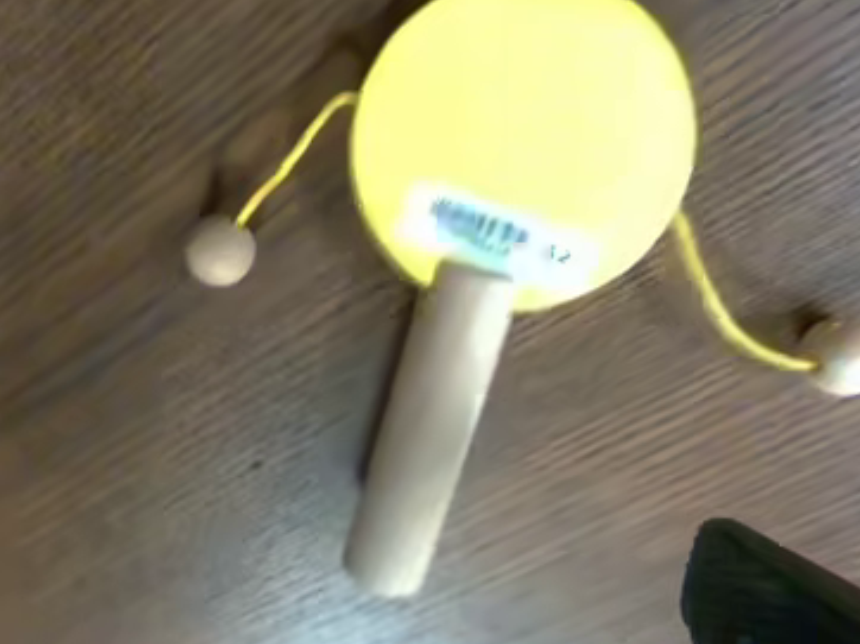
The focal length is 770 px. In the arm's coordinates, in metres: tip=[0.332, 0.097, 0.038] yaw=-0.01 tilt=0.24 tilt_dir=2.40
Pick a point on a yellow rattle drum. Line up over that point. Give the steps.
Yellow rattle drum: at (526, 127)
Spot straight below the gripper: (368, 398)
Gap right in the image ≈ 0.022 m
Gap up in the image ≈ 0.050 m
Image right, in the arm's axes = (cos(yaw), sin(yaw)) = (cos(-0.01), sin(-0.01)) = (1.000, -0.010)
Image up, in the arm's axes = (-sin(yaw), cos(yaw)) = (0.010, 1.000)
Move = gap right × image right + gap up × image up = 0.022 × (1.000, -0.010) + 0.050 × (0.010, 1.000) = (0.022, 0.050) m
New position = tip + move = (0.332, 0.097) + (0.022, 0.050) = (0.354, 0.147) m
Distance to move = √(0.022² + 0.050²) = 0.055 m
Already lined up (within 0.02 m)? 0.055 ≥ 0.02, so no
